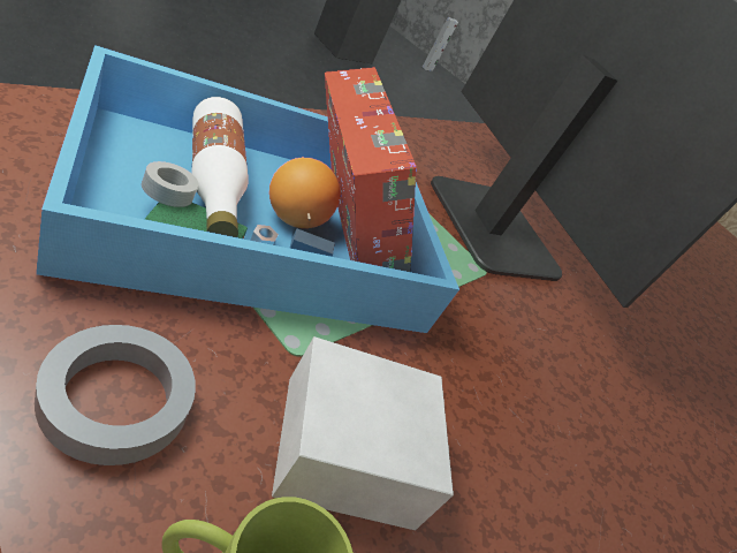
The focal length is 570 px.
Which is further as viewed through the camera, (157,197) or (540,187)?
(540,187)

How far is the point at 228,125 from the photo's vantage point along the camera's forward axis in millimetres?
665

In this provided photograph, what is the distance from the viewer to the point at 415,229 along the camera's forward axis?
709mm

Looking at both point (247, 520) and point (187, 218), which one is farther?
point (187, 218)

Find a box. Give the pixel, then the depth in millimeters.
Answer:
(364, 437), 446 millimeters

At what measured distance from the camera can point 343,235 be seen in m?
0.729

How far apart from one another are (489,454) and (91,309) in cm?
40.1

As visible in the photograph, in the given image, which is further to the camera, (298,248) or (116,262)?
(298,248)

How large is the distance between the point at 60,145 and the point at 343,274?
0.351 meters

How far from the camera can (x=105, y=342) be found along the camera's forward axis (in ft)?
1.499

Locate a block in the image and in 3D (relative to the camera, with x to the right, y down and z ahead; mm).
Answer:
(311,243), at (-65, -38, 657)

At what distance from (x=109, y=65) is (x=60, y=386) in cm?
41.7

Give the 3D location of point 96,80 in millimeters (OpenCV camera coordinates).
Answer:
(-290, -209, 612)

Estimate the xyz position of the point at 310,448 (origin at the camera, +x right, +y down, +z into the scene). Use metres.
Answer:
(-0.042, 0.125, 0.418)

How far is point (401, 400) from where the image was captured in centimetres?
48.9

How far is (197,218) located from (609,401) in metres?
0.546

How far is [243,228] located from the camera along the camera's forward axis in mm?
609

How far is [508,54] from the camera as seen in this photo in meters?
0.917

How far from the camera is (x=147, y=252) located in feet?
1.662
